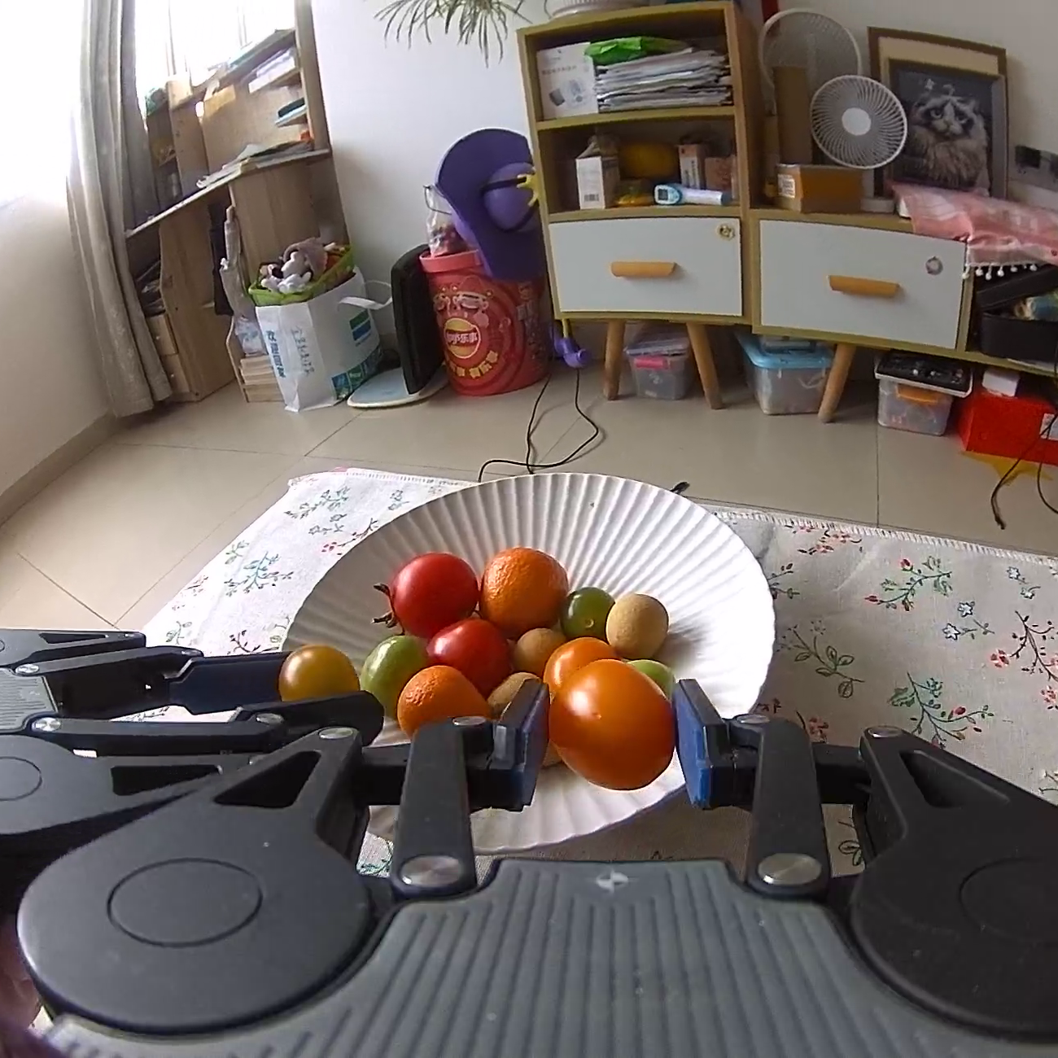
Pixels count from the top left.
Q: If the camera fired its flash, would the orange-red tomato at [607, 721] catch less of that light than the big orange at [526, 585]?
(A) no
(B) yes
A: (A)
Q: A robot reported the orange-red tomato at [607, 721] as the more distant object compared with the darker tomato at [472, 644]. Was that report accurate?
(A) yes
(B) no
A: (B)
